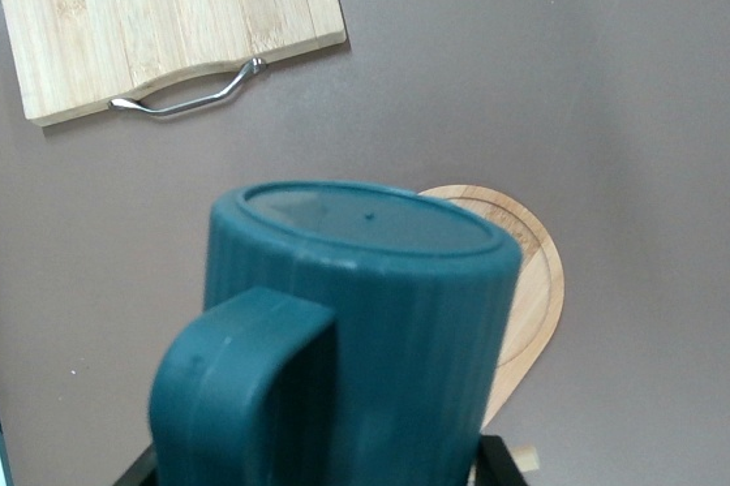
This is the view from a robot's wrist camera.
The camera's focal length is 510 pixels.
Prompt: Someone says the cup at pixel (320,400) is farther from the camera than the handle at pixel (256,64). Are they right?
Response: no

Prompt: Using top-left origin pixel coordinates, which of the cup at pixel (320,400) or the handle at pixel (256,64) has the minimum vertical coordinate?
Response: the handle

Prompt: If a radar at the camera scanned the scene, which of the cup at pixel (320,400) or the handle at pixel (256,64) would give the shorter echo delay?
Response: the cup

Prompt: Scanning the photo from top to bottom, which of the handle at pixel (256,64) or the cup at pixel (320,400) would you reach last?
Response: the cup

